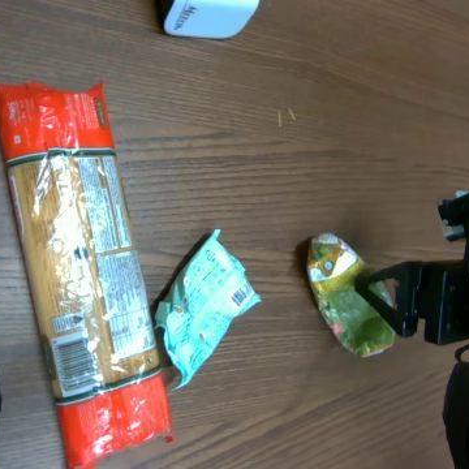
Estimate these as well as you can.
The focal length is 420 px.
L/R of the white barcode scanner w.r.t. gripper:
left
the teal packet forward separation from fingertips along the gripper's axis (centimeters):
24.3
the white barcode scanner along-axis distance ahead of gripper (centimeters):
37.7
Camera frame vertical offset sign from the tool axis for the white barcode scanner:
up
